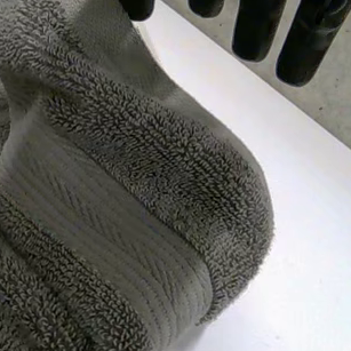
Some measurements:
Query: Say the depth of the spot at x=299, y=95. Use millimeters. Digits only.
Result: 680
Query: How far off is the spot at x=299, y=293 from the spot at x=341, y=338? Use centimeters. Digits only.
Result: 3.7
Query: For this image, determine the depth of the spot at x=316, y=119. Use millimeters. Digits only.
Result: 683
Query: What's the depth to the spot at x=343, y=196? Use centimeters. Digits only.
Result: 50.3
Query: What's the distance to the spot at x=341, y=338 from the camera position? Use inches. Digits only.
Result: 11.9
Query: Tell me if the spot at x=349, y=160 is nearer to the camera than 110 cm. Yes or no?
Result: yes
